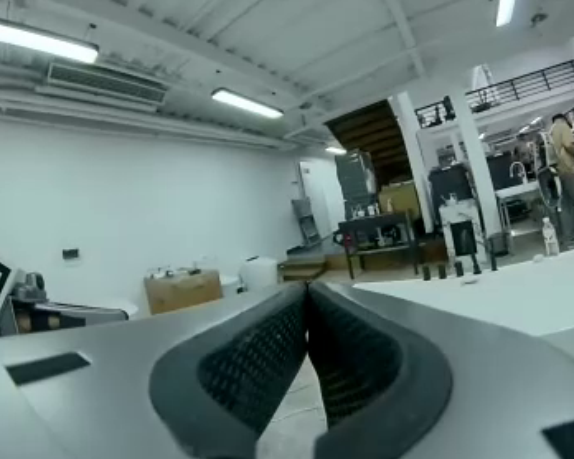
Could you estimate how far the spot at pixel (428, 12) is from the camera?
1.66 m
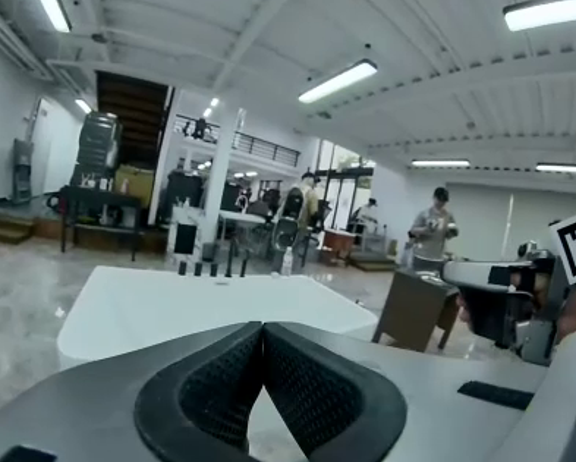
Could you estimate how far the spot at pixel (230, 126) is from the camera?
3.28 m
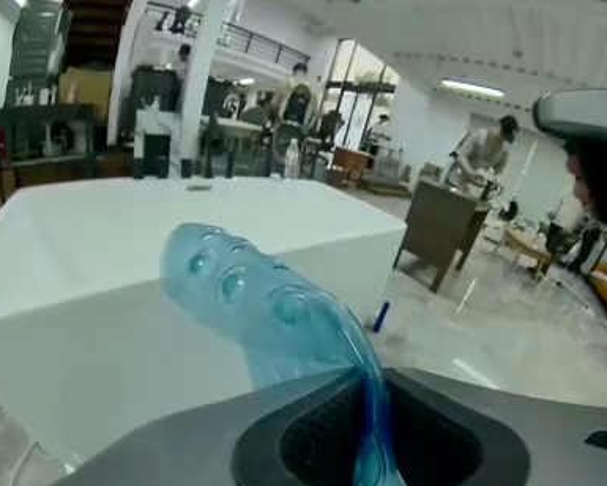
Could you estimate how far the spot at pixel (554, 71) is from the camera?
1.67 m
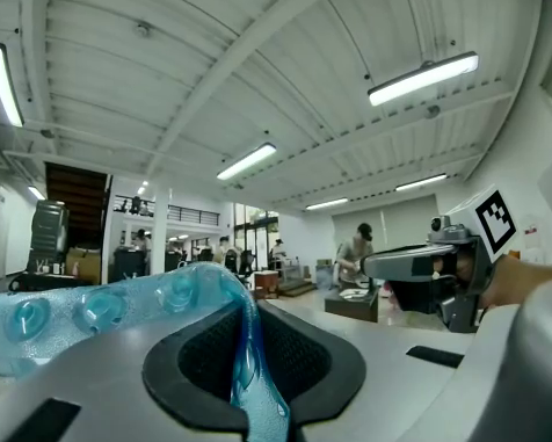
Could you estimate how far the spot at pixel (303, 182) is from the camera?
4.12 m
